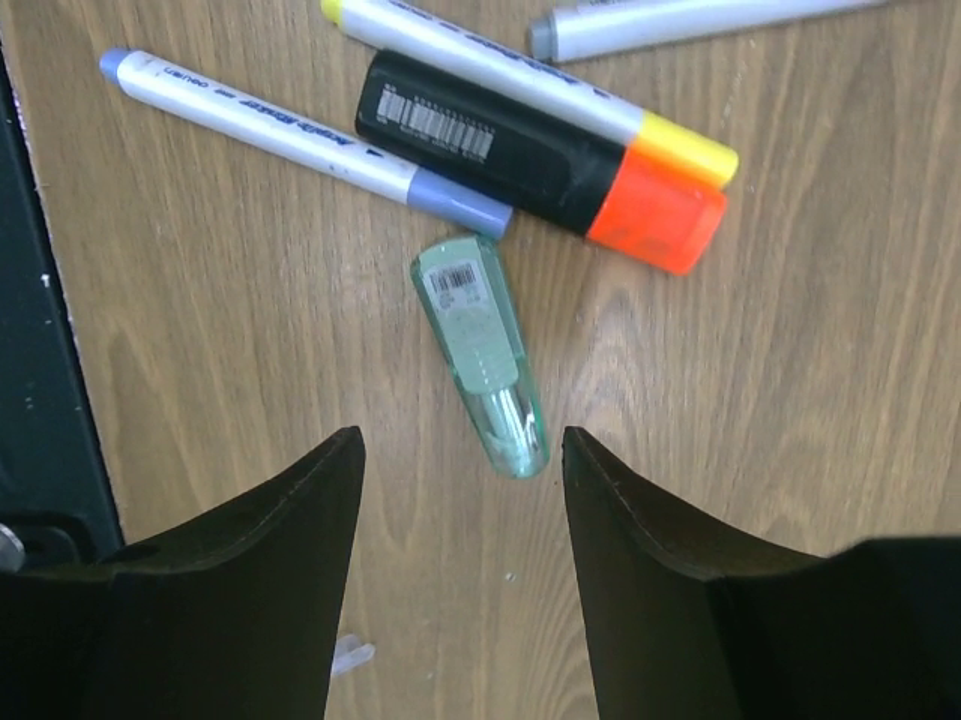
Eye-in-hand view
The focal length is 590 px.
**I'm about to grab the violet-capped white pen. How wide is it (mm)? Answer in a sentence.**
The span of the violet-capped white pen from edge to edge is 13 mm.

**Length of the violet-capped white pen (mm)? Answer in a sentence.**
The estimated length of the violet-capped white pen is 122 mm.

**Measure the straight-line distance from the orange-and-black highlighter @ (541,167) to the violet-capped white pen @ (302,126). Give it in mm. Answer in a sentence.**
Measured point to point, the orange-and-black highlighter and the violet-capped white pen are 69 mm apart.

